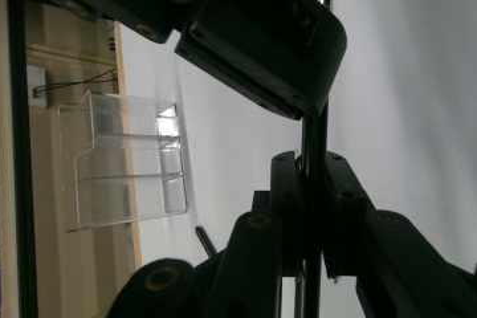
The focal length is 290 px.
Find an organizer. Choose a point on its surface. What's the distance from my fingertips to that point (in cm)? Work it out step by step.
Where the fingertips would meet: at (301, 177), depth ~ 11.4 cm
Organizer: at (123, 175), depth ~ 27.3 cm
Ahead = object depth - fingertip depth = 27.3 - 11.4 = 15.9 cm
Right of the fingertips ~ -15.6 cm
Down from the fingertips ~ 0.9 cm
Total distance = sqrt(ahead**2 + right**2 + down**2) = sqrt(15.9**2 + (-15.6)**2 + 0.9**2) = 22.3 cm
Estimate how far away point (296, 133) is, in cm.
20.3
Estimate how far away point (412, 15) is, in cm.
14.5
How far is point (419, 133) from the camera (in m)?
0.145
